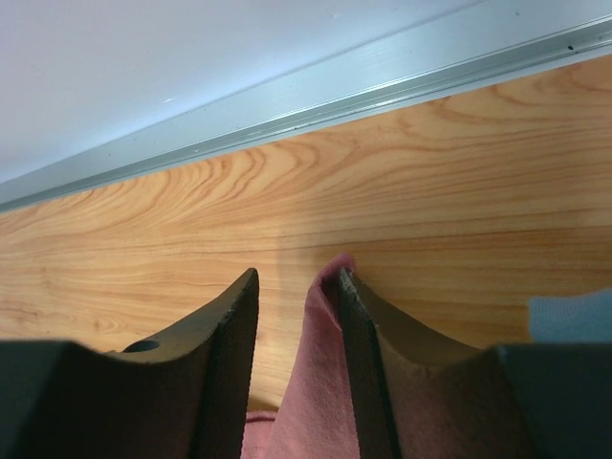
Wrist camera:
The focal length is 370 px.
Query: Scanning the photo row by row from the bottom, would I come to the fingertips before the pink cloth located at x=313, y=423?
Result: no
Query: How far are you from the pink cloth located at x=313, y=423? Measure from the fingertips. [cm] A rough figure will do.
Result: approximately 6 centimetres
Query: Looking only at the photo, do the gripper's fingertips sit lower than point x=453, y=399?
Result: no
